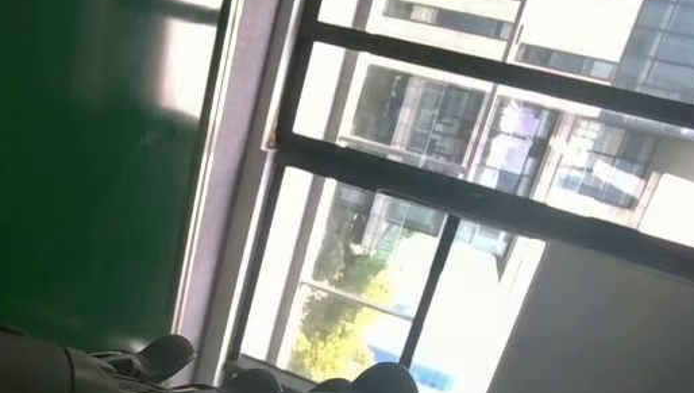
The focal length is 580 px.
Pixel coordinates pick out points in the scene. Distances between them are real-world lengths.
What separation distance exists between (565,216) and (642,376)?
2.437 ft

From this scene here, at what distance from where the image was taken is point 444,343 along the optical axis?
9.670 feet

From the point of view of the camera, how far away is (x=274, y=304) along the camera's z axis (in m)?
3.146

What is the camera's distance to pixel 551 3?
268.4 centimetres

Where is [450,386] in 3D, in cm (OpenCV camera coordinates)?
(50.7, 95.6, 296.0)

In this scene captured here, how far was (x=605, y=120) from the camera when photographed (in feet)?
8.750

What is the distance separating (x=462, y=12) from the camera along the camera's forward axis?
2.765 metres

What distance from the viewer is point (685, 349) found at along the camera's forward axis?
2.587 m

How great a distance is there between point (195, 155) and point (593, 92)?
7.394 feet

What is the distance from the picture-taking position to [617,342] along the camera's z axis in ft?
8.656

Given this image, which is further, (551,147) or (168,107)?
(551,147)

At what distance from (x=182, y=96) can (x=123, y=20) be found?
173 millimetres

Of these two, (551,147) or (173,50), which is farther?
(551,147)

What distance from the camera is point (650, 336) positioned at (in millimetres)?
2614

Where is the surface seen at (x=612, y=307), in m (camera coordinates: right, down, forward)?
(1.114, 0.478, 2.638)

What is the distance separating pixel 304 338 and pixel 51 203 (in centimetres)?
269.8

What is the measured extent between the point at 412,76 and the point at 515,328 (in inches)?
49.05

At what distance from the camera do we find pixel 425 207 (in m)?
2.910

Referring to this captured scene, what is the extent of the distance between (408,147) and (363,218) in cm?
41.5

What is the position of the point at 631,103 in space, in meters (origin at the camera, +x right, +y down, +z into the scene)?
(1.159, -0.379, 2.637)

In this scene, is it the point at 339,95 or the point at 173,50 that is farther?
the point at 339,95
